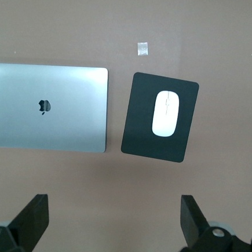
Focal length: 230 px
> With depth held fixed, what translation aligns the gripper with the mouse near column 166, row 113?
Move 101 mm to the right and 31 mm up.
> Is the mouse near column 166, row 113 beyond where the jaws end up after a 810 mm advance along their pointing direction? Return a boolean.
False
